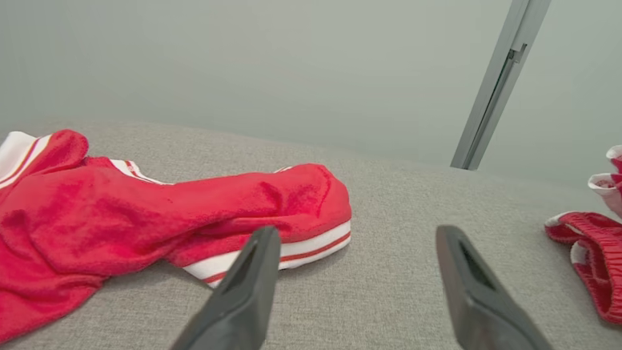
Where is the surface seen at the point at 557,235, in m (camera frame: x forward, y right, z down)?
(0.327, 0.224, 0.055)

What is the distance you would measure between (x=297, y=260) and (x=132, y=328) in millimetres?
92

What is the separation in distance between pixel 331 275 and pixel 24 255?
6.63 inches

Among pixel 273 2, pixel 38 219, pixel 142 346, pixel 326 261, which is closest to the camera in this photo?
pixel 142 346

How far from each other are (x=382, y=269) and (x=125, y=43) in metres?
0.61

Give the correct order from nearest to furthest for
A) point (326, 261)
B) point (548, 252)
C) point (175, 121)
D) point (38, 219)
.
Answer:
point (38, 219), point (326, 261), point (548, 252), point (175, 121)

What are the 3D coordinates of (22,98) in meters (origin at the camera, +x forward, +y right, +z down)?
(0.729, -0.484, -0.128)

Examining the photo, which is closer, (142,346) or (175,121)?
(142,346)

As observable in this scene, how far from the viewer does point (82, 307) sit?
213mm

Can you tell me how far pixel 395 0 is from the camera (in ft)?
2.14

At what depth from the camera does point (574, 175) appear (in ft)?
2.62

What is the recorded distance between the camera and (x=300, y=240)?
23.8 cm

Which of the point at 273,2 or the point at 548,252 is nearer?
the point at 548,252

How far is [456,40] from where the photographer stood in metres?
0.68

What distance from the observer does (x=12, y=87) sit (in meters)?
0.72

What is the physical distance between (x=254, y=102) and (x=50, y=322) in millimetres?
562

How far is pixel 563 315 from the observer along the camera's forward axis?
24.9 cm

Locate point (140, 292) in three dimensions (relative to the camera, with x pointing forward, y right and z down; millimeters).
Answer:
(225, -94, 65)

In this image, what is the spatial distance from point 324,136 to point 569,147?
0.52m

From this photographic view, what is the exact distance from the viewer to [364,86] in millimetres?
715

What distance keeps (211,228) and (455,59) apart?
1.984 feet

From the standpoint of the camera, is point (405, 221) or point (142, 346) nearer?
point (142, 346)

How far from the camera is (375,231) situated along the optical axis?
308 millimetres
